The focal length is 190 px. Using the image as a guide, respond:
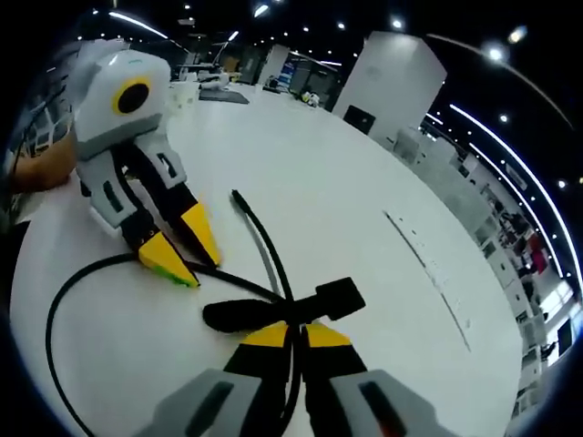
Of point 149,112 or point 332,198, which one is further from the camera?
point 332,198

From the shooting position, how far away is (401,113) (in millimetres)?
2156

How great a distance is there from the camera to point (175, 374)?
7.8 cm

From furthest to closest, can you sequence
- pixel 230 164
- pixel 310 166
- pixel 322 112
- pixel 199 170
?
pixel 322 112, pixel 310 166, pixel 230 164, pixel 199 170

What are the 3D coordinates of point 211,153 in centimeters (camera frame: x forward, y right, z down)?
(26.1, -12.8, -12.2)

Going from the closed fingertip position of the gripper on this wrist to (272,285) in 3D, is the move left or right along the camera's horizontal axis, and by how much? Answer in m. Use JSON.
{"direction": "left", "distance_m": 0.029}

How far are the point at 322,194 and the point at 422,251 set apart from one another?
0.200m

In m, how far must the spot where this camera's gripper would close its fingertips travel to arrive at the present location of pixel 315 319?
0.022

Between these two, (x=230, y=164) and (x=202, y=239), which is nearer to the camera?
(x=202, y=239)

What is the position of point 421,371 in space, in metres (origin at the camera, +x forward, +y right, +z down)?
(0.125, 0.133, 0.146)

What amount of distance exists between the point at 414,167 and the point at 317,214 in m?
2.404

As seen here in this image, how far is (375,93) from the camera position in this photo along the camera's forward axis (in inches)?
83.79

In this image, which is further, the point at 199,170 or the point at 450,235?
the point at 450,235

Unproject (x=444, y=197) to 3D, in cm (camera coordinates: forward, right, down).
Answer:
(168.7, 174.5, -40.3)

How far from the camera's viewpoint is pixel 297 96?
114.5cm

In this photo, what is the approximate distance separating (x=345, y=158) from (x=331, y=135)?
21.9 centimetres

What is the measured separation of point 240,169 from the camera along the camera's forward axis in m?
0.253

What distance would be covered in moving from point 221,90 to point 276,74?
18.511 feet

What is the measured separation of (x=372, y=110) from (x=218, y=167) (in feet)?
9.690

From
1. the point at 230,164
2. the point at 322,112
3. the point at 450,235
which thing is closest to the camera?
the point at 230,164

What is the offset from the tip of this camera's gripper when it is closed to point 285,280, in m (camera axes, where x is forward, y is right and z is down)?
(0.026, -0.018, -0.015)

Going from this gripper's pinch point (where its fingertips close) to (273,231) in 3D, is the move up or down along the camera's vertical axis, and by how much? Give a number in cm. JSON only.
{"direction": "up", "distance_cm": 5.6}

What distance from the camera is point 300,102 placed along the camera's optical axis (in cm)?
112.3

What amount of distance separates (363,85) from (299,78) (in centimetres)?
324.5

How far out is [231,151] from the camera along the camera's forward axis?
0.284 metres

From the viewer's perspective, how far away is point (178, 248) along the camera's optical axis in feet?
0.464

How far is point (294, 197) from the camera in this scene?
0.822 ft
